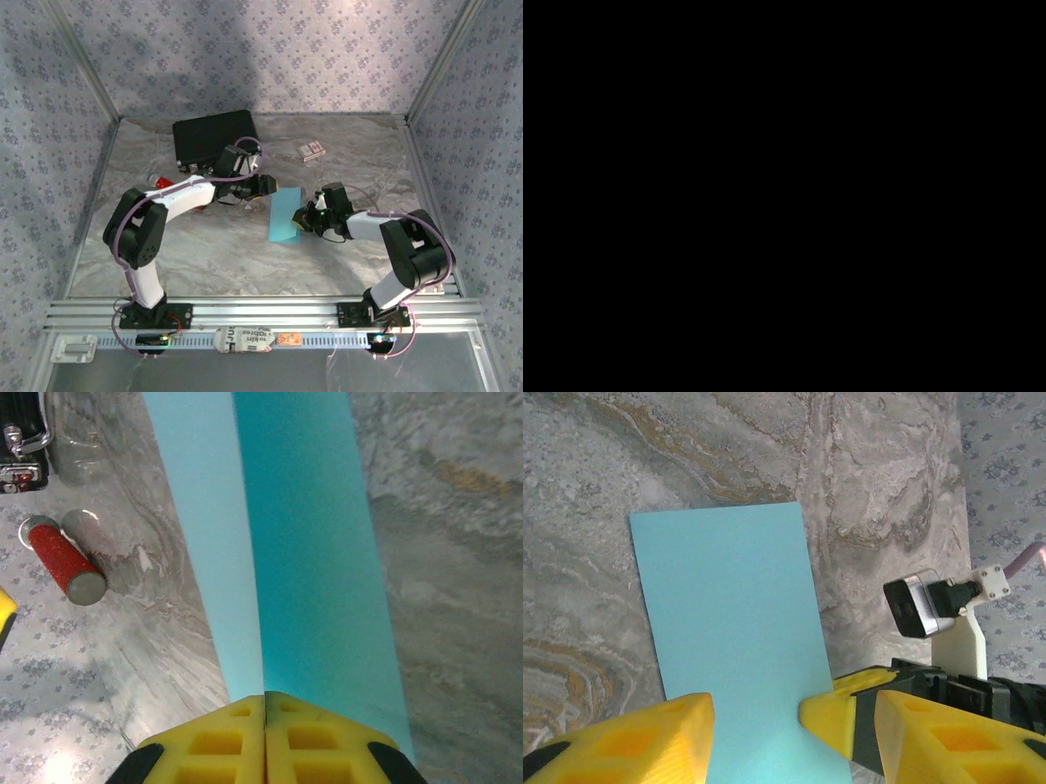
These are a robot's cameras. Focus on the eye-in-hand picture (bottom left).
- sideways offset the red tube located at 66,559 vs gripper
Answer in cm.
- Left: 21.0 cm.
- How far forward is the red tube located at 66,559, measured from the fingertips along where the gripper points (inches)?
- 9.9 in.
